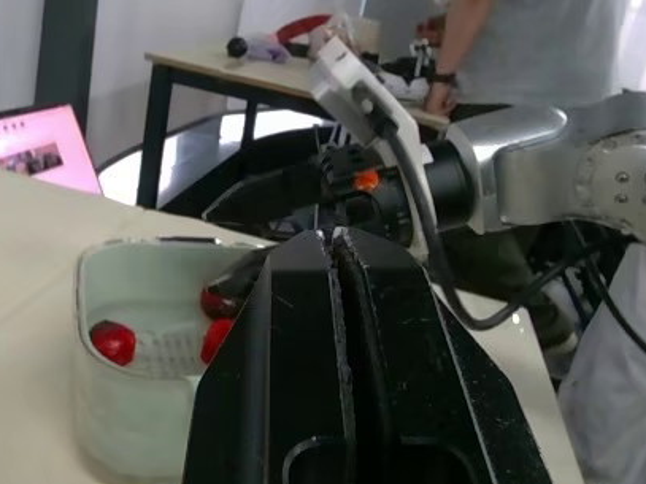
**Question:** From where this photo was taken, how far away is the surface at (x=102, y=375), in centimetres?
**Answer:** 28.4 centimetres.

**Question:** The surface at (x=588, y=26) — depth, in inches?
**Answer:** 42.6 inches.

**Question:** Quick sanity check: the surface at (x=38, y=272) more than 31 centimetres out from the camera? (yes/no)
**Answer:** Yes.

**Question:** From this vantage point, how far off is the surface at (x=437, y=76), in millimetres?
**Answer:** 1220 millimetres.

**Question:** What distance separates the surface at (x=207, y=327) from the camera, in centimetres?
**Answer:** 40.4 centimetres.

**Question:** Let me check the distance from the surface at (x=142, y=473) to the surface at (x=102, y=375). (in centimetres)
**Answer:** 5.7 centimetres.

